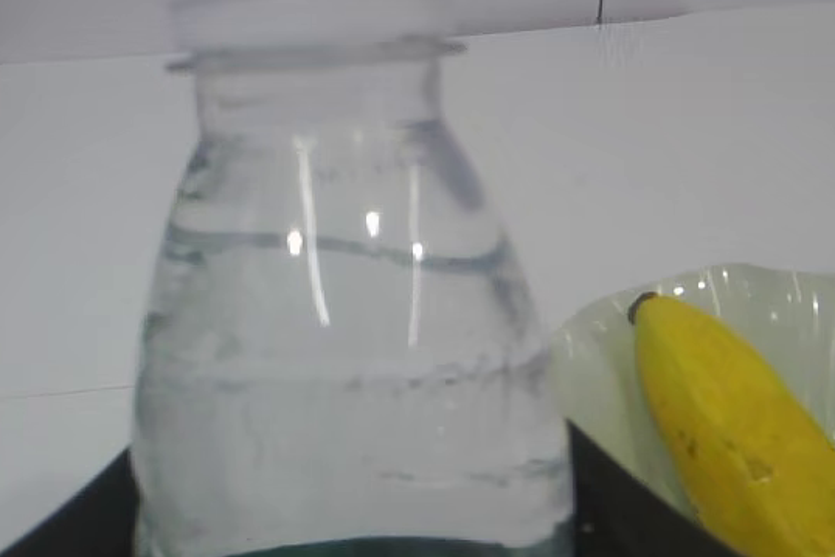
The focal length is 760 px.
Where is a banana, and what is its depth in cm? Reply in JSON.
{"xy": [758, 467], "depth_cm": 20.1}
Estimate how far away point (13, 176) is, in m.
0.51
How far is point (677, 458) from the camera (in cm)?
22.3
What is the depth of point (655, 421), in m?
0.23
